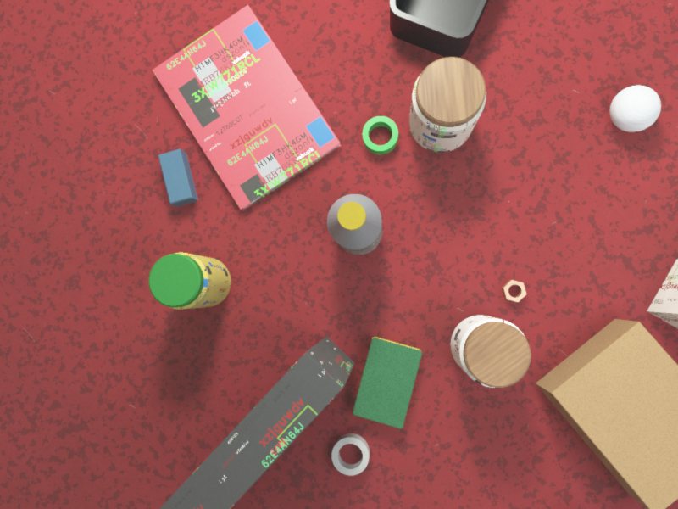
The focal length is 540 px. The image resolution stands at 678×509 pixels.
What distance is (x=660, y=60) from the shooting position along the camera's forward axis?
71.5cm

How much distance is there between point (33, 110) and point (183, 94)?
0.230m

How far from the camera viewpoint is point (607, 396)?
24.68 inches

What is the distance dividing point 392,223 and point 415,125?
0.436 ft

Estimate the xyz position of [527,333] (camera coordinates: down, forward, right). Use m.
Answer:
(0.103, 0.706, 0.245)

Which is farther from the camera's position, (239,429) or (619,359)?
(619,359)

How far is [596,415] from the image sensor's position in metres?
0.627

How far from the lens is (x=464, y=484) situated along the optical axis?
70.1cm

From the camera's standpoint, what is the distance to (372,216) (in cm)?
61.1

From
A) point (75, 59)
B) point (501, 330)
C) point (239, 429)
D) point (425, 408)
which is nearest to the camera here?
point (239, 429)

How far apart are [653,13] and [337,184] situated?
47.4cm

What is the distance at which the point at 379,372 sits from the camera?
696 mm

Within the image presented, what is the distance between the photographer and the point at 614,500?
68.3 cm

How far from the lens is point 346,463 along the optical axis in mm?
714

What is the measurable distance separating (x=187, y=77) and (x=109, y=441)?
20.16 inches

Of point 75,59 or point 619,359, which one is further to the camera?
point 75,59

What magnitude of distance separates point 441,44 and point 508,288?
32.7 cm

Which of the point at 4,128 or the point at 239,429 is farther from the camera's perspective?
the point at 4,128

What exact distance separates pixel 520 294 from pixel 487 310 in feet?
0.153

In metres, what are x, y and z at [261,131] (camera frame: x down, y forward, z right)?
(-0.168, 0.742, -0.106)

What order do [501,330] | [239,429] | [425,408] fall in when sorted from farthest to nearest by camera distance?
[425,408] > [501,330] > [239,429]

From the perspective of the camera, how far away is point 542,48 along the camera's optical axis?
0.730m

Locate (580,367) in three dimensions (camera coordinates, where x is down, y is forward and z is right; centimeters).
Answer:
(13.2, 63.6, 28.2)
